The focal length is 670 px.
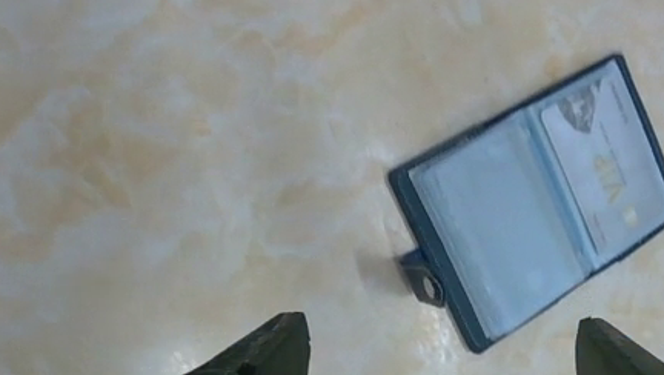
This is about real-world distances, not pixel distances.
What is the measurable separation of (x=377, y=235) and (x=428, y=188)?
0.110 ft

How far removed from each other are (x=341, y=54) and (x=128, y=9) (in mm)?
91

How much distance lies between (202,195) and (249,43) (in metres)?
0.070

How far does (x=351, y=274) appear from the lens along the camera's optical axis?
315 mm

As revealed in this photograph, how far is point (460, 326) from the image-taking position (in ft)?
1.078

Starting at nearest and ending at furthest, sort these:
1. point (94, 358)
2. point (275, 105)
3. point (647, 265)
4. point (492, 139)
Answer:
point (94, 358) < point (275, 105) < point (492, 139) < point (647, 265)

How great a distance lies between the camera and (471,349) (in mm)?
329

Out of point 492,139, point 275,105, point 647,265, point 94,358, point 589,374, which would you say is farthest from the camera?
point 647,265

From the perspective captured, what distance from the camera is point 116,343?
287 mm

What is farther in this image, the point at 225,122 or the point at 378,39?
the point at 378,39

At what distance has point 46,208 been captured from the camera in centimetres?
28.2

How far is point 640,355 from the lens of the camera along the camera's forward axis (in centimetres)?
10.6

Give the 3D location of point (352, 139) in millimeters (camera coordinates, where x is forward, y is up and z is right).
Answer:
(317, 22, 11)

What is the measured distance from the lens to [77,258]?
28.4 centimetres

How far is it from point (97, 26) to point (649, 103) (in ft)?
0.942

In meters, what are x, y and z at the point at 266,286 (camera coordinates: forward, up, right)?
(0.304, -0.045, -0.028)

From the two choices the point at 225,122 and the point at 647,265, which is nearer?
the point at 225,122

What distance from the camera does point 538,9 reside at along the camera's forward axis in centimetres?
34.8

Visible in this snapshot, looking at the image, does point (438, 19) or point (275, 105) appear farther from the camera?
point (438, 19)

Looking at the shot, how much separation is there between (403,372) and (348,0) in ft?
0.589

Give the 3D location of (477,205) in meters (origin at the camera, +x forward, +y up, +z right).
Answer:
(0.325, -0.009, 0.072)

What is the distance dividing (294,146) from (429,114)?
0.070 m

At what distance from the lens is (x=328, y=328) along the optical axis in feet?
1.021
